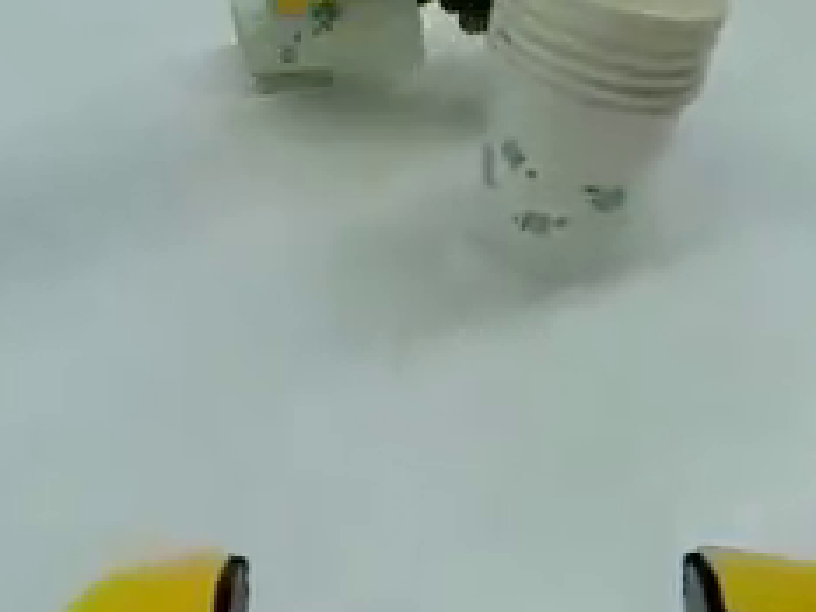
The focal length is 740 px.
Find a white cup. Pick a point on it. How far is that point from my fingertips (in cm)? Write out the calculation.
Where the fingertips would meet: pixel (447, 503), depth ≈ 12.4 cm
White cup: pixel (355, 40), depth ≈ 32.6 cm
Ahead = object depth - fingertip depth = 32.6 - 12.4 = 20.2 cm
Right of the fingertips ≈ -4.6 cm
Down from the fingertips ≈ -13.0 cm
Distance = √(ahead² + right² + down²) = √(20.2² + (-4.6)² + (-13.0)²) = 24.5 cm
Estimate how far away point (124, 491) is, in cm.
18.3
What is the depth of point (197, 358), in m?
0.222
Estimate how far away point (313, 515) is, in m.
0.189
